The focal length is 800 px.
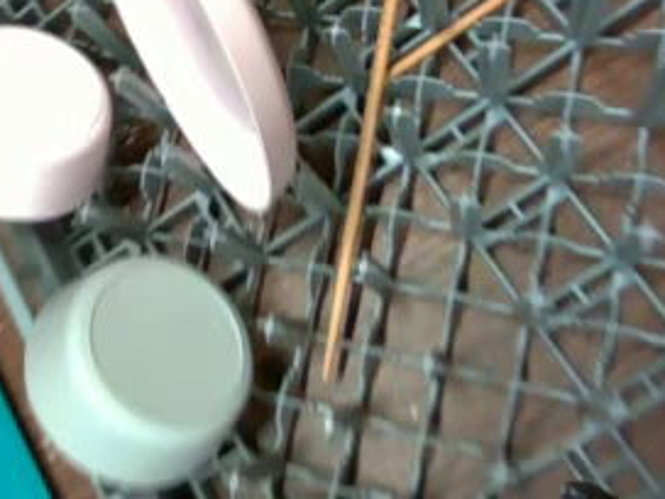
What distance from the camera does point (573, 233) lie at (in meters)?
0.445

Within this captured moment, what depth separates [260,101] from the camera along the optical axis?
31.9 cm

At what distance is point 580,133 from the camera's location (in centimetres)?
45.3

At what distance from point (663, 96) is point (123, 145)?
11.86 inches

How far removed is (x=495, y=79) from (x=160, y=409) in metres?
0.240

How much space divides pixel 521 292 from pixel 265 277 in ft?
0.458

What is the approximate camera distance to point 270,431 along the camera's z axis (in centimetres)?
46.0

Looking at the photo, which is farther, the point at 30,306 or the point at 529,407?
the point at 529,407

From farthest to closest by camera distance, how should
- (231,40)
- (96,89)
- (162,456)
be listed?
(96,89) > (162,456) > (231,40)

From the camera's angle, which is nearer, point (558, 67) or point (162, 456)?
point (162, 456)

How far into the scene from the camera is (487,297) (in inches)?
17.65

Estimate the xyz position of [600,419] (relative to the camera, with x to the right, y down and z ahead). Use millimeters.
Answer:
(127, 83, 424)

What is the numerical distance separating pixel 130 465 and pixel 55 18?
12.42 inches

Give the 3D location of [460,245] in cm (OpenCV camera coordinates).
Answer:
(6.6, -0.2, 44.9)

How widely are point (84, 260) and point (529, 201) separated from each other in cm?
26.4

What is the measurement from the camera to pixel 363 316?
461 millimetres

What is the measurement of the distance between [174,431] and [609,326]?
21.9 centimetres

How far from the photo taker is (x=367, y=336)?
45.6cm

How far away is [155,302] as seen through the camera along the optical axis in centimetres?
38.9

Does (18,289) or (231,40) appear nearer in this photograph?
(231,40)

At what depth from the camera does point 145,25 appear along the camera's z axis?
438mm

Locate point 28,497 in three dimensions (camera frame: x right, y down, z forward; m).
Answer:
(-0.193, 0.160, 0.483)

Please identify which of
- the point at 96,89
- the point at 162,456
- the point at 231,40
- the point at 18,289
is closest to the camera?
the point at 231,40
